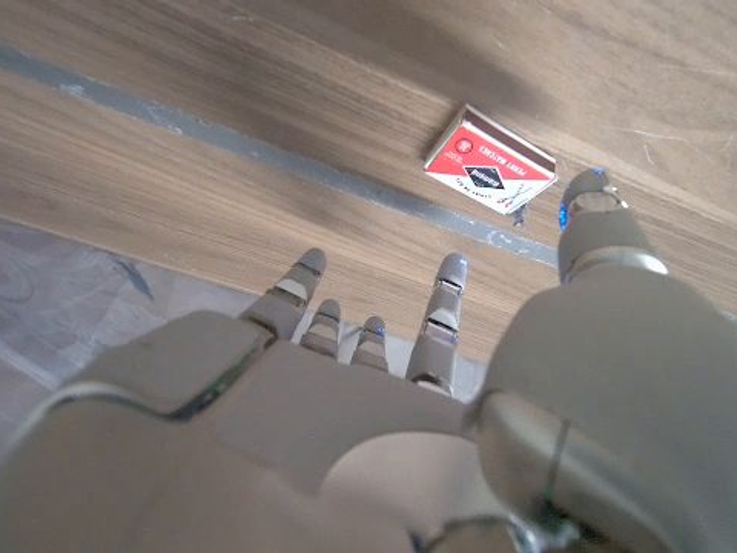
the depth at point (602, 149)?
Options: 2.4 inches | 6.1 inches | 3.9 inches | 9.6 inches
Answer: 6.1 inches
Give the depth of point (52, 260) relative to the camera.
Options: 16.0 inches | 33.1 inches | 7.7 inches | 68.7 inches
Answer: 16.0 inches
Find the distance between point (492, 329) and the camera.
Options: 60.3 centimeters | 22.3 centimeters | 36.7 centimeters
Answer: 36.7 centimeters
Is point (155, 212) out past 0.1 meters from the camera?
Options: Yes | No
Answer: Yes
